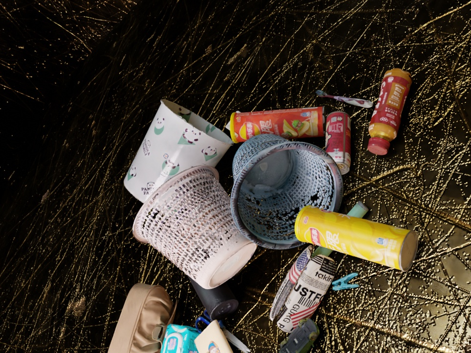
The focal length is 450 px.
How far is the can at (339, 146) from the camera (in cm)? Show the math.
Edges: (341, 111), (341, 174)
Physical size across the view ≈ 13.4 cm
Apparent size = 174 - 111 = 63 px
Distance = focal length · physical size / apparent size = 450 · 13.4 / 63 = 95.7 cm
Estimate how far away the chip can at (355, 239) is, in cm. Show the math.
Edges: (296, 216), (417, 252)
Physical size across the view ≈ 22.3 cm
Apparent size = √((417 - 296)² + (252 - 216)²) = 126 px
Distance = focal length · physical size / apparent size = 450 · 22.3 / 126 = 79.6 cm
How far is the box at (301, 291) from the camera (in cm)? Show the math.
Edges: (323, 255), (280, 328)
Physical size across the view ≈ 16.2 cm
Apparent size = √((323 - 280)² + (328 - 255)²) = 85 px
Distance = focal length · physical size / apparent size = 450 · 16.2 / 85 = 85.8 cm
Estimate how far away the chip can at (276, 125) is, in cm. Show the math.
Edges: (226, 127), (324, 120)
Physical size across the view ≈ 22.5 cm
Apparent size = √((324 - 226)² + (127 - 120)²) = 98 px
Distance = focal length · physical size / apparent size = 450 · 22.5 / 98 = 103.3 cm
